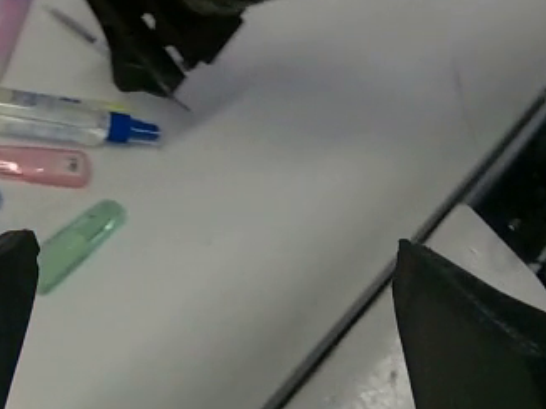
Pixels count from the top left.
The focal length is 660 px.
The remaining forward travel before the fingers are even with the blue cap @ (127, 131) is 10 inches.
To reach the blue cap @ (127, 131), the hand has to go left.
